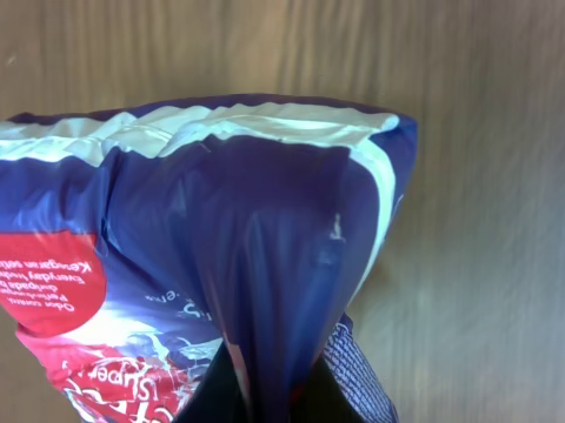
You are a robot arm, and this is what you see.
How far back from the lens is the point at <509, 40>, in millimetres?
164
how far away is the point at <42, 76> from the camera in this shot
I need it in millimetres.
223
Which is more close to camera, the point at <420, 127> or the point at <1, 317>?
point at <420, 127>
